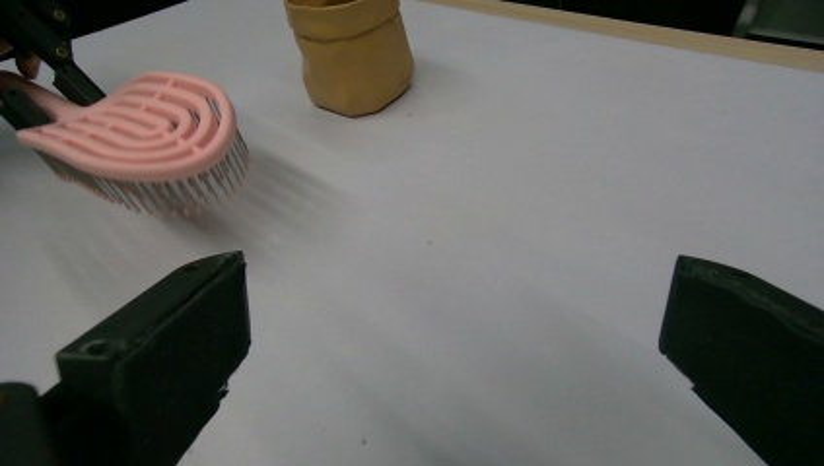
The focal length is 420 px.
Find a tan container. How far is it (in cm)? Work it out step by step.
Position in the image: (352, 51)
Endpoints: (302, 63), (406, 38)
Apparent size = sqrt((406 - 302)**2 + (63 - 38)**2) = 107 px
True size ~ 7.5 cm
Distance = focal length * true size / apparent size = 420 * 7.5 / 107 = 29.4 cm
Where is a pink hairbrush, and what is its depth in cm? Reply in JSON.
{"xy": [146, 131], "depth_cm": 19.8}
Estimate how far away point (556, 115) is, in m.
0.287
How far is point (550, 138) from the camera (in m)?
0.269
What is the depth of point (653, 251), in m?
0.199
